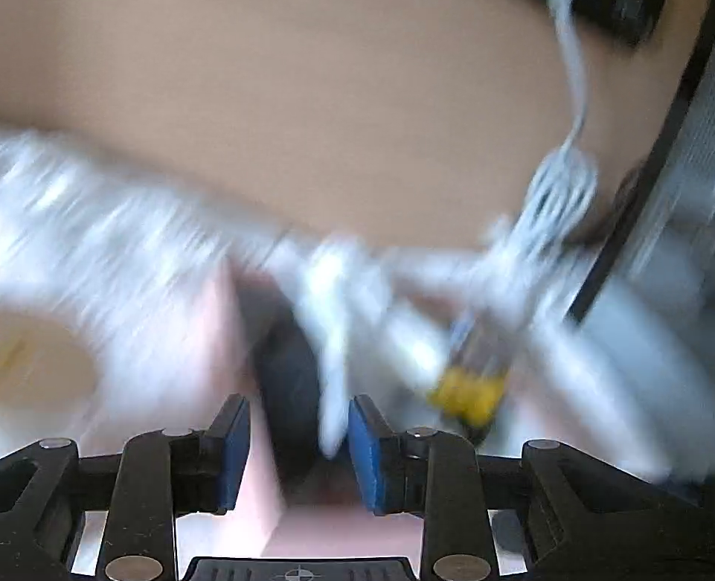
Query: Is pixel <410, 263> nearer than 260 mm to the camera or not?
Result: No
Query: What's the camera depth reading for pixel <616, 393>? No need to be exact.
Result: 384 mm
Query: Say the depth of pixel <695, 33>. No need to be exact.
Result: 407 mm
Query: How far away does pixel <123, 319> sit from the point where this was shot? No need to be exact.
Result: 336 mm
